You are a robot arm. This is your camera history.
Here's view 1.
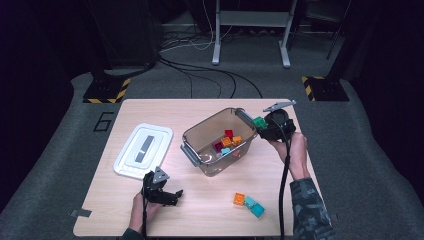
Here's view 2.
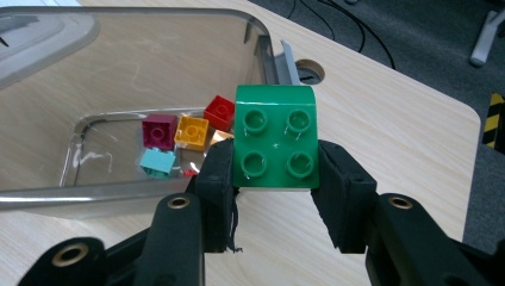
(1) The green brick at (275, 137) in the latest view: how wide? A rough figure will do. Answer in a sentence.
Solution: The green brick at (275, 137) in the latest view measures 31 millimeters across.
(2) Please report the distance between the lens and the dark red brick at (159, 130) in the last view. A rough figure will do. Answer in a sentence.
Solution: Along the camera's viewing axis, the dark red brick at (159, 130) in the last view is 291 millimeters out.
